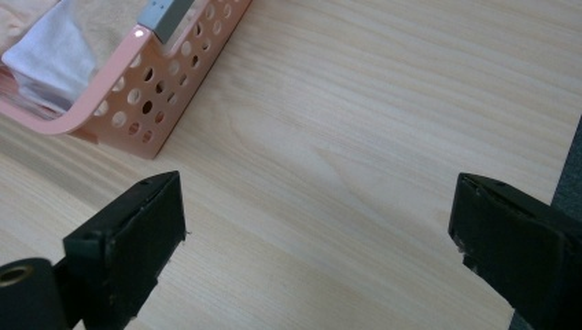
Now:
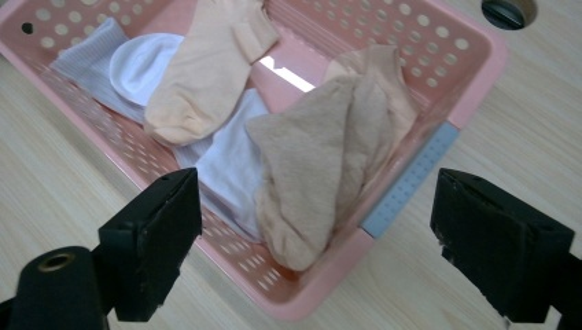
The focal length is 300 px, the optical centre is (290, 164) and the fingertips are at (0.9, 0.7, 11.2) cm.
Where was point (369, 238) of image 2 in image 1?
[147, 31]
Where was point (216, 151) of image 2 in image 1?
[32, 40]
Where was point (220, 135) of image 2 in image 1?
[37, 25]
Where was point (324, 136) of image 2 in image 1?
out of view
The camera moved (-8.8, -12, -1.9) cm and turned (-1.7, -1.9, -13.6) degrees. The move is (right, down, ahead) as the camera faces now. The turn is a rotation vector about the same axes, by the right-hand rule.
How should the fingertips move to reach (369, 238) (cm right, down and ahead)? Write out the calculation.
Match in image 1: (147, 31)
Lens distortion: small
Corrected for the turn = (147, 31) rotated by (1.7, 1.9, 13.6) degrees = (193, -7)
Shift in y = -7 - 238 = -245 px
Pixels from centre = -7 - 164 = -171 px
Depth = (focal length · move down - pixels from centre · move ahead) / shift = (300 · (-12) - (-171) · (-1.9)) / (-245) = (-3600 - 324.9) / (-245) = -3924.9 / (-245) = 16.0 cm
Right of the camera = (x - centre x) · depth / focal length = (369 - 290) · 16.0 / 300 = 4.2 cm
Down from the camera = (y - centre y) · depth / focal length = (238 - 164) · 16.0 / 300 = 3.9 cm
From the fingertips = (right, down, depth) - fingertips = (4.2, 3.9, 16.0) - (0.9, 0.7, 11.2) = (3.3, 3.2, 4.8) cm
Is that point where the fingertips would close? no
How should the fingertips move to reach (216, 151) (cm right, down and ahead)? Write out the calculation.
Match in image 1: (32, 40)
Lens distortion: small
Corrected for the turn = (32, 40) rotated by (1.7, 1.9, 13.6) degrees = (82, -23)
Shift in y = -23 - 151 = -174 px
Pixels from centre = -23 - 164 = -187 px
Depth = (focal length · move down - pixels from centre · move ahead) / shift = (300 · (-12) - (-187) · (-1.9)) / (-174) = (-3600 - 355.3) / (-174) = -3955.3 / (-174) = 22.7 cm
Right of the camera = (x - centre x) · depth / focal length = (216 - 290) · 22.7 / 300 = -5.6 cm
Down from the camera = (y - centre y) · depth / focal length = (151 - 164) · 22.7 / 300 = -1.0 cm
From the fingertips = (right, down, depth) - fingertips = (-5.6, -1.0, 22.7) - (0.9, 0.7, 11.2) = (-6.5, -1.7, 11.5) cm
Is that point where the fingertips would close? no
